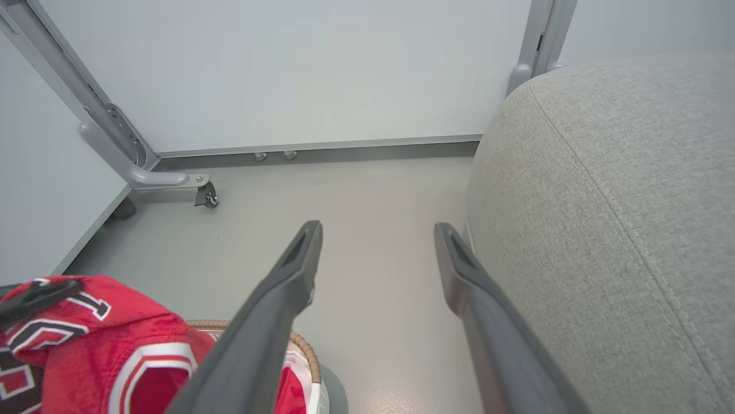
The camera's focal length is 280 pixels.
What depth does the camera see pixel (x=394, y=21) at? -> 53.2 cm.
Depth to the caster at (x=205, y=197), please. -> 73.3 cm.
Judging from the image, how far is pixel (x=394, y=21) from pixel (x=432, y=59)? -> 10.5 cm.
Guess how far pixel (x=588, y=169) is from the lens. -> 21.8 cm.
I'd like to know which is nearer the camera: pixel (x=432, y=59) or pixel (x=548, y=394). -> Pixel (x=548, y=394).
